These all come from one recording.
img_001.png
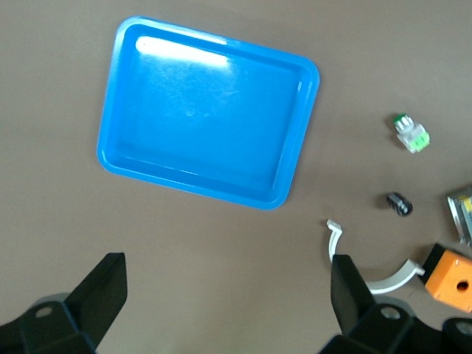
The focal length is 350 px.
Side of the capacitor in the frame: right.
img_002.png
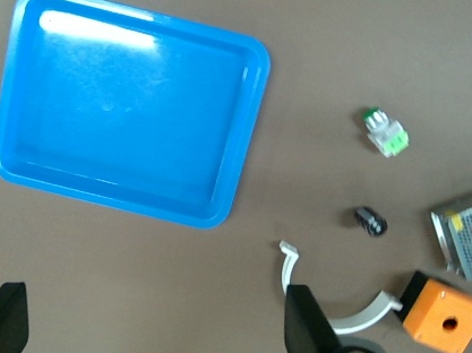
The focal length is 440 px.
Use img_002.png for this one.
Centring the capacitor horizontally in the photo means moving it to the left.
